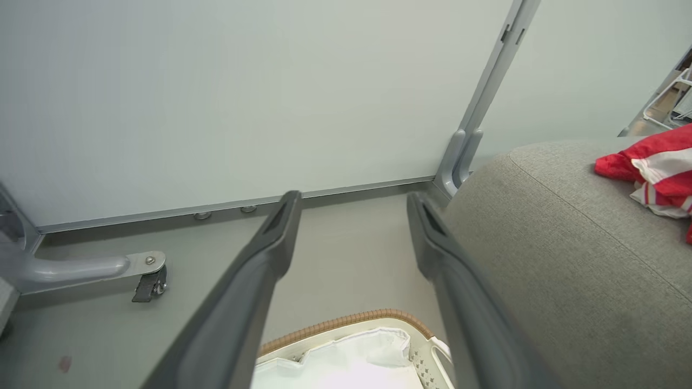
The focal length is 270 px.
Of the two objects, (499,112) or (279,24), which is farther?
(499,112)

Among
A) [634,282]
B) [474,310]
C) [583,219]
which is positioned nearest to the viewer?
[474,310]

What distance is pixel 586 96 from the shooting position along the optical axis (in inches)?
32.80

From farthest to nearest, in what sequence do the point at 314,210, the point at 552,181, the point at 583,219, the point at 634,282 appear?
the point at 314,210, the point at 552,181, the point at 583,219, the point at 634,282

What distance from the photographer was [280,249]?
0.082 metres

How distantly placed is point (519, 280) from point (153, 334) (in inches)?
23.45

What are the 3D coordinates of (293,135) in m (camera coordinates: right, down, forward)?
(-0.110, -0.102, 0.540)

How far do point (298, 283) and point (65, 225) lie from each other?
454 millimetres

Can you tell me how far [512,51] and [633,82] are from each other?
680 mm

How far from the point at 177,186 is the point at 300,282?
1.021 ft

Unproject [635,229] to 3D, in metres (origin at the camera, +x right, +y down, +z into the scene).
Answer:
(0.357, 0.054, 0.311)

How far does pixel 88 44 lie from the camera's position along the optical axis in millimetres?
332

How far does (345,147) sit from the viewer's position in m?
0.611

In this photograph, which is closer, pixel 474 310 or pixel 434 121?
pixel 474 310

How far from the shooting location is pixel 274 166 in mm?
569

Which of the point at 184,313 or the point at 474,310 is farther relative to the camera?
the point at 184,313

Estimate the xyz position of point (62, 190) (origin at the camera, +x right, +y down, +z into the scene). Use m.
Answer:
(-0.492, 0.010, 0.431)

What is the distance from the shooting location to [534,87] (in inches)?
28.31

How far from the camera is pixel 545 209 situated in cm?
37.2

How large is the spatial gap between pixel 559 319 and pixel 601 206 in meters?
0.162

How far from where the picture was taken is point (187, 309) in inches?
18.38

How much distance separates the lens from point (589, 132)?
0.984 m

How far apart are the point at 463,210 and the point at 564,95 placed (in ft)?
2.044
